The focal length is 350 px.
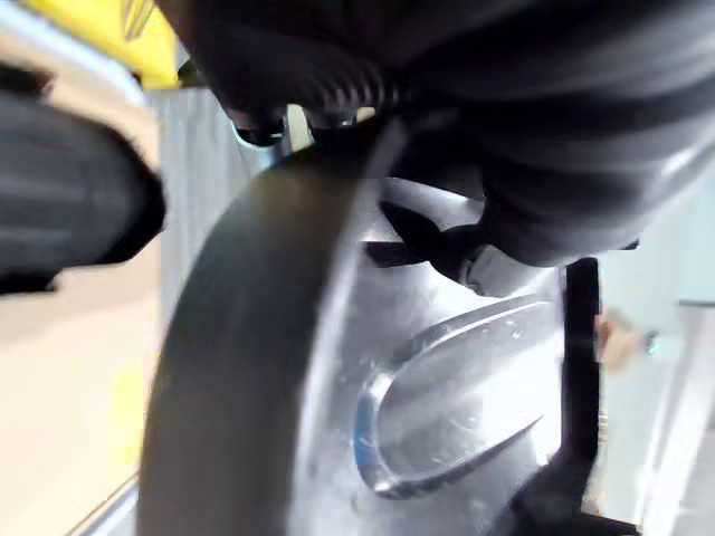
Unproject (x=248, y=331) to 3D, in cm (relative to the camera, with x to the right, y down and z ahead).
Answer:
(-2.3, 0.8, 6.8)

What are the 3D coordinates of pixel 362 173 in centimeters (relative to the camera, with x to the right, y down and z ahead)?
(-0.1, -2.3, 6.8)

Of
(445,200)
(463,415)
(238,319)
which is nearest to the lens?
(238,319)

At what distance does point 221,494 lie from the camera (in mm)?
62

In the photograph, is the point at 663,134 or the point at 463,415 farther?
the point at 463,415

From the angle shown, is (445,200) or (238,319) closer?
(238,319)

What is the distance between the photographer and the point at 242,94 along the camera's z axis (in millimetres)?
86

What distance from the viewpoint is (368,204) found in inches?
2.59

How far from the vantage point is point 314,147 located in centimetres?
8.6

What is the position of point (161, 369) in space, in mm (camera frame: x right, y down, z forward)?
(-46, 18, 79)

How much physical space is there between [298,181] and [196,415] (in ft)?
0.171

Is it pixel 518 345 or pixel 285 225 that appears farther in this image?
pixel 518 345

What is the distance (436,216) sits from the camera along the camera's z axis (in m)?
0.122

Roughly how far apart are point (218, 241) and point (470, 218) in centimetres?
8.6

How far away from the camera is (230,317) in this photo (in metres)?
0.072

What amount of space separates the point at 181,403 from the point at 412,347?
4.31 inches

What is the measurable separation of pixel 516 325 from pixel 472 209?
0.093m

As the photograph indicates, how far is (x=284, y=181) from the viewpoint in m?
0.080

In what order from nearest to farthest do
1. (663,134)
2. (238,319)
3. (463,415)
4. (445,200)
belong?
1. (663,134)
2. (238,319)
3. (445,200)
4. (463,415)

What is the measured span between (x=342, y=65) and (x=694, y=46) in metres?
0.054

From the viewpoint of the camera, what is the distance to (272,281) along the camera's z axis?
6.9cm

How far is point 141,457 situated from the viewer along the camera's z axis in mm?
77
